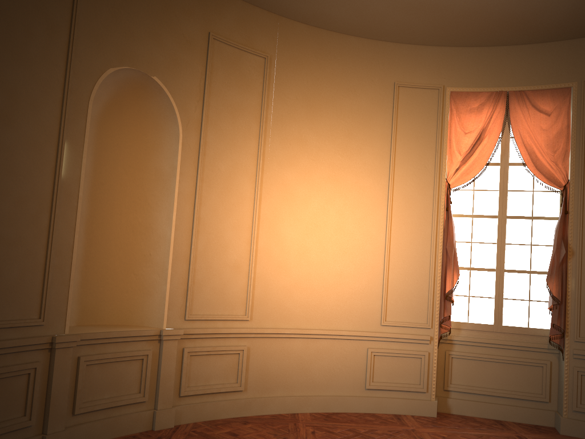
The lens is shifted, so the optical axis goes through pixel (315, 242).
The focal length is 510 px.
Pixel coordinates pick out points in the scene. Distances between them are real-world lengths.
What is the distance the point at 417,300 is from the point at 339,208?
137 cm

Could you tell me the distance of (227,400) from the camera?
16.5 ft

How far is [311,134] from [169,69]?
1659 mm

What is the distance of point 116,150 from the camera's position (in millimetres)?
4726

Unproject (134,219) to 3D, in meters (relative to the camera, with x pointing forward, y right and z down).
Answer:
(4.78, -1.71, -0.22)

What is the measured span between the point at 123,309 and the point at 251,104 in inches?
95.1

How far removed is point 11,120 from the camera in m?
3.38

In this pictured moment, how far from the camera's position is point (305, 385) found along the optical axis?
216 inches

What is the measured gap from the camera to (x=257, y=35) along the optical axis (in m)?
5.36

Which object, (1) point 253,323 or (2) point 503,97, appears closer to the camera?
(1) point 253,323

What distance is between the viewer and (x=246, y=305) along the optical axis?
5209 millimetres

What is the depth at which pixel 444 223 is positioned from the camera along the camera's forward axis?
5.80 meters

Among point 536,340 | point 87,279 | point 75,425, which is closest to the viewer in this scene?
point 75,425

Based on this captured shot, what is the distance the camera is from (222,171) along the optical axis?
508cm

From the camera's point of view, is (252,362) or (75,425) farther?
(252,362)

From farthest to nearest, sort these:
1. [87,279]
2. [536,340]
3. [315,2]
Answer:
[536,340]
[315,2]
[87,279]

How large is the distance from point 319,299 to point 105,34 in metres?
3.25

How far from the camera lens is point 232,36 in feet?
17.0

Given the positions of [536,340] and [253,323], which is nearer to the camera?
[253,323]

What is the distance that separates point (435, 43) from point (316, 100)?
1593mm

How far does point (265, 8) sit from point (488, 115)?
9.05ft

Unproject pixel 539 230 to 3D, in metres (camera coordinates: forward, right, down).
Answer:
(5.77, 2.55, -0.15)

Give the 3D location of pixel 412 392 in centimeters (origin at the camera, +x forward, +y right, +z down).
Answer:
(568, 108, 168)
